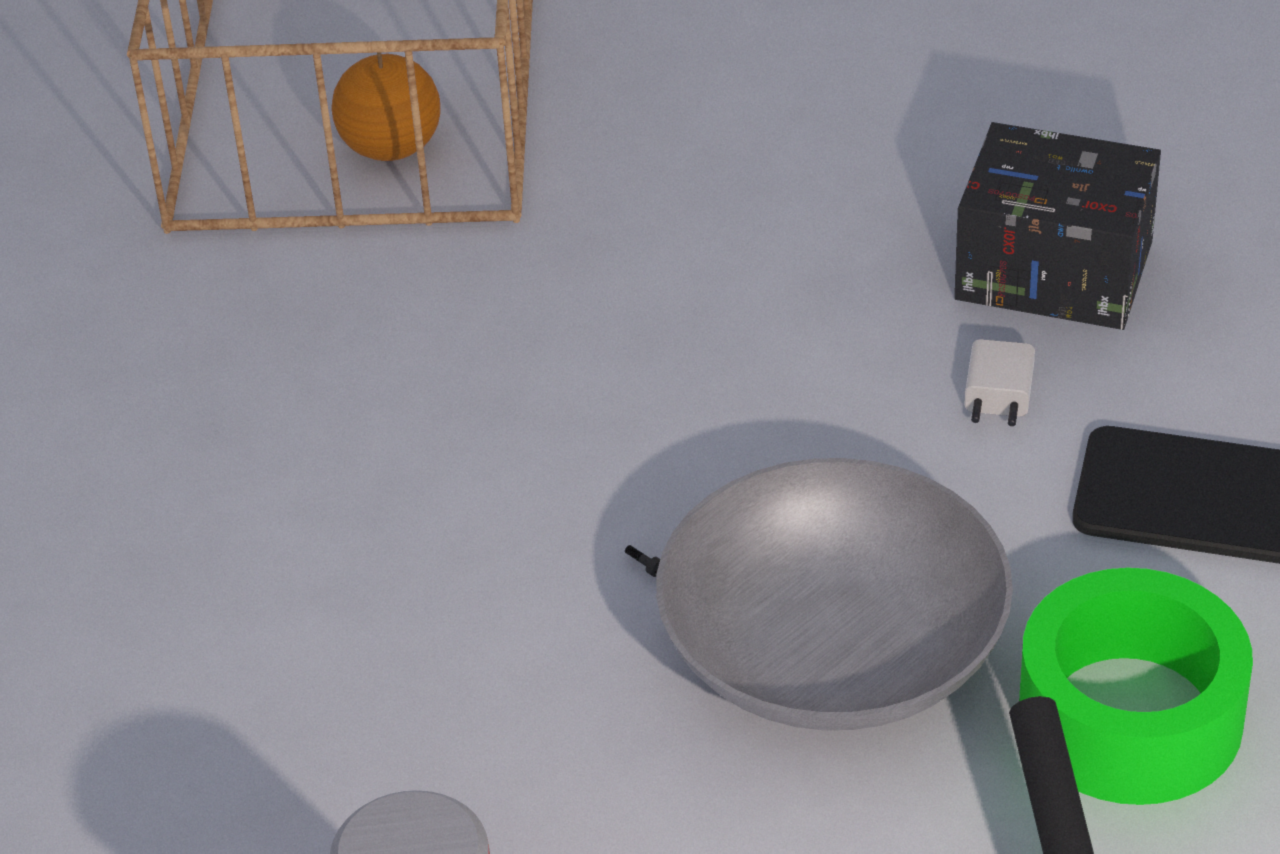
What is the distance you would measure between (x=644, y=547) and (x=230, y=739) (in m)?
0.233

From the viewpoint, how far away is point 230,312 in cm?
168.0

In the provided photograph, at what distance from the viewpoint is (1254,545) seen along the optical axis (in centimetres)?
150.5

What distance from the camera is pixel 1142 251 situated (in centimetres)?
164.8

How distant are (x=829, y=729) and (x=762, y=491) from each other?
0.502 ft

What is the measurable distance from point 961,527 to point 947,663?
73mm

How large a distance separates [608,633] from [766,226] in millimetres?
321

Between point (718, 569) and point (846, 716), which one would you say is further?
point (718, 569)

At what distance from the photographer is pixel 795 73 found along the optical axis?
71.46 inches

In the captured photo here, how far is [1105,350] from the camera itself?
5.333 ft

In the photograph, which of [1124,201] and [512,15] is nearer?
[1124,201]

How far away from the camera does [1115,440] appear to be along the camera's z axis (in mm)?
1563

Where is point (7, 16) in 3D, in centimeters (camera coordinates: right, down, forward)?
(-39.7, -25.7, 189.4)

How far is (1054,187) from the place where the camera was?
1.622m

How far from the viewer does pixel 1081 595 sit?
4.696 ft

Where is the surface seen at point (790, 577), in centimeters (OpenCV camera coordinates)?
(7.5, 7.5, 150.7)
